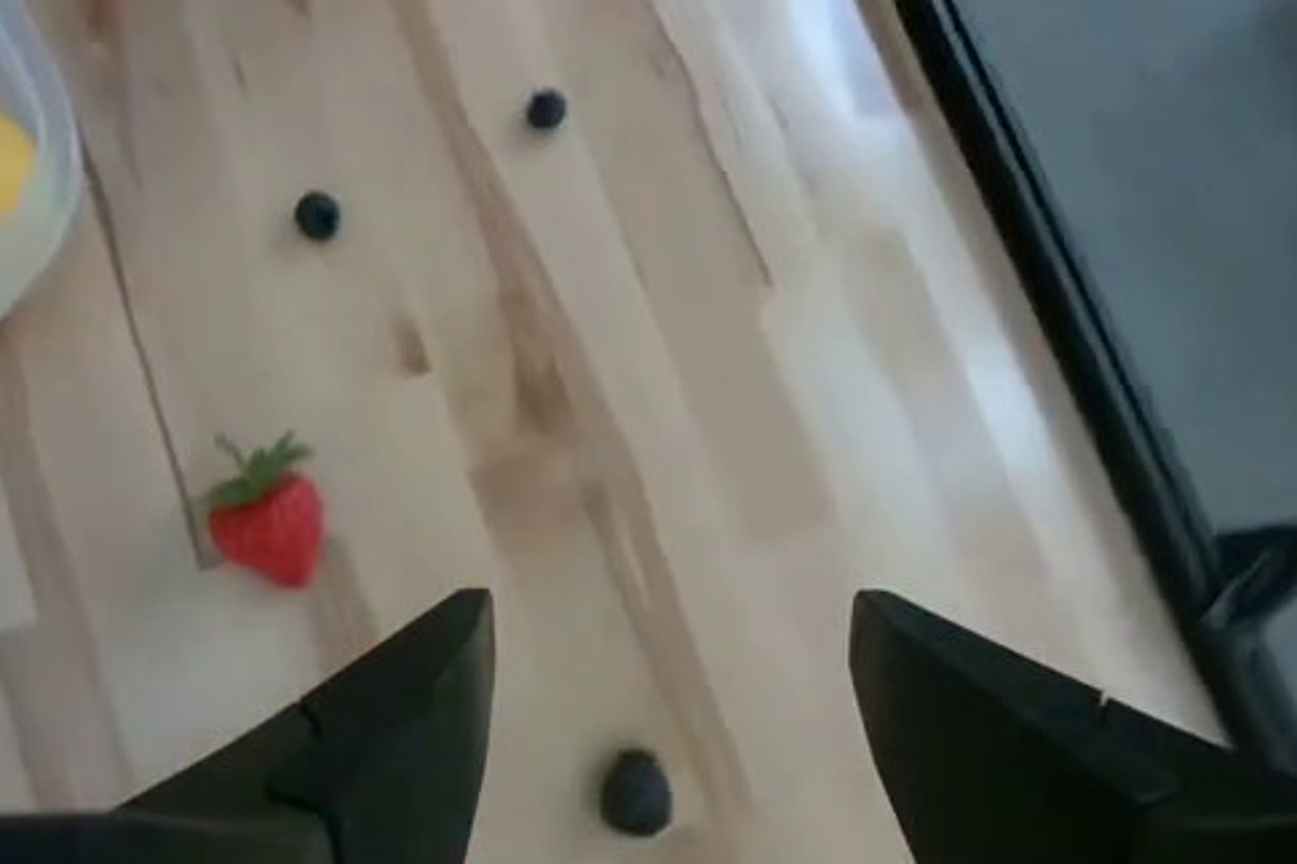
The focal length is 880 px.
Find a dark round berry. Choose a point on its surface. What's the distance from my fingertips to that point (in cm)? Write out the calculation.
Where the fingertips would meet: at (696, 629), depth: about 10.9 cm
Dark round berry: at (637, 793), depth: about 27.9 cm
Ahead = object depth - fingertip depth = 27.9 - 10.9 = 17.0 cm
Right of the fingertips: about -0.2 cm
Down from the fingertips: about 8.1 cm
Total distance = sqrt(ahead^2 + right^2 + down^2) = sqrt(17.0^2 + (-0.2)^2 + 8.1^2) = 18.8 cm
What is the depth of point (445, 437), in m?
0.30
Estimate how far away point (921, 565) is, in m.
0.35
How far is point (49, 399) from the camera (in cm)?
26.3
